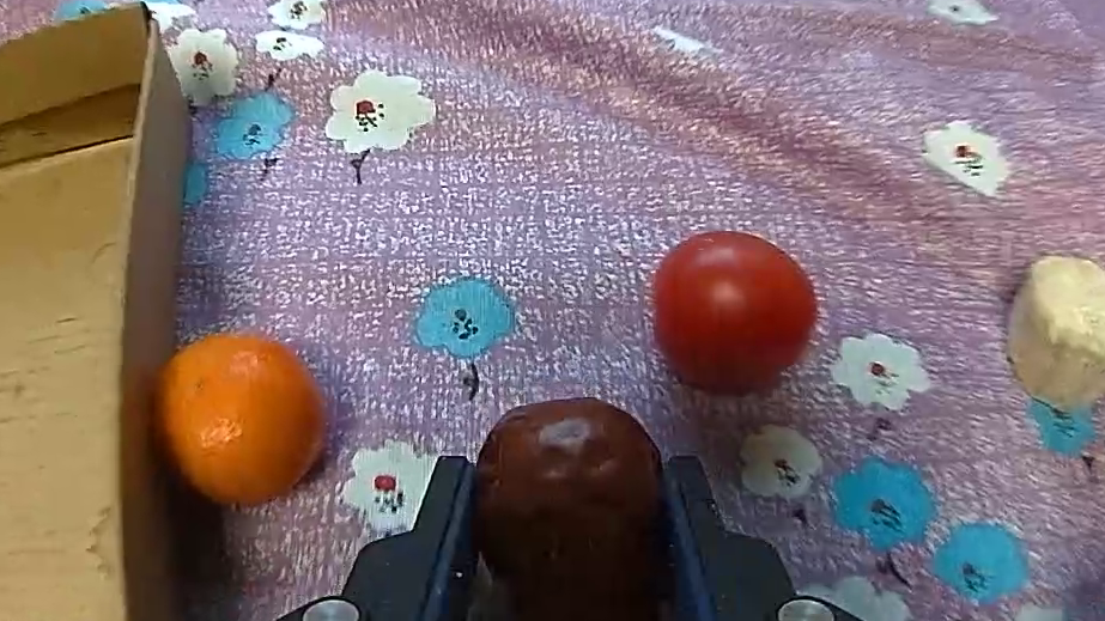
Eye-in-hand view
Told to pick the object farther right in the photo, which should the robot choose: the dark red oblong jujube or the round orange mandarin located at x=241, y=416?
Answer: the dark red oblong jujube
False or true: from the camera, it is false that the dark red oblong jujube is right of the round orange mandarin located at x=241, y=416?
Answer: false
